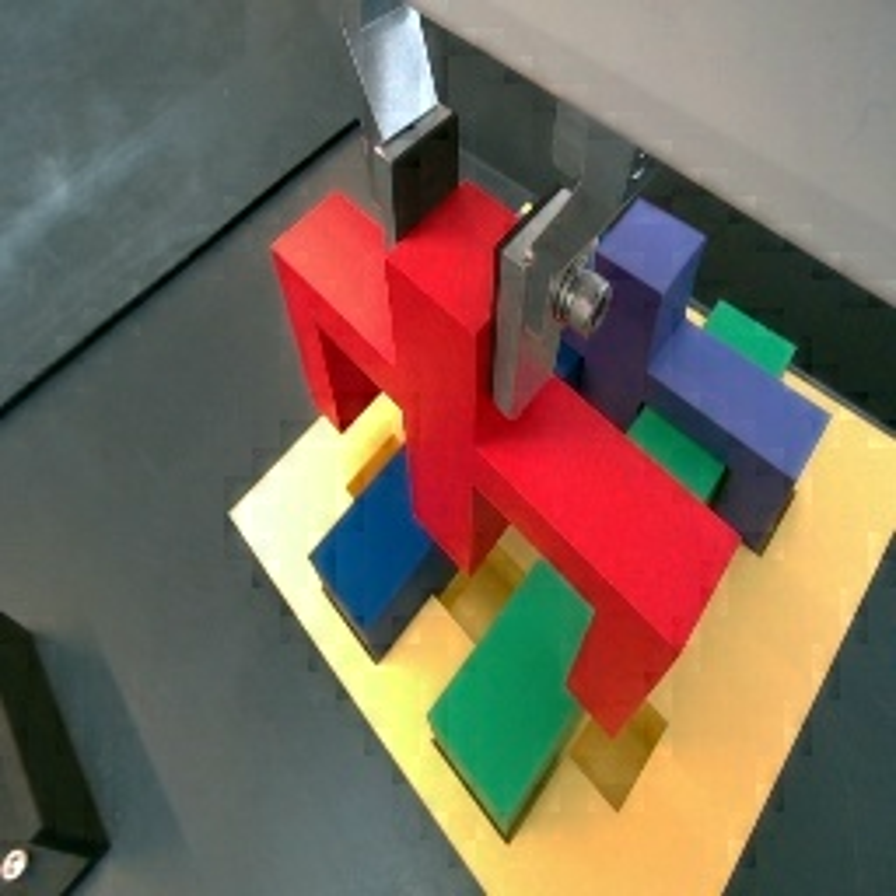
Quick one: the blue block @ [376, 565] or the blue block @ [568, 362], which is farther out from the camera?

My answer is the blue block @ [568, 362].

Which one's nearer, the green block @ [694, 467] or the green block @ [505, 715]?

The green block @ [505, 715] is closer to the camera.

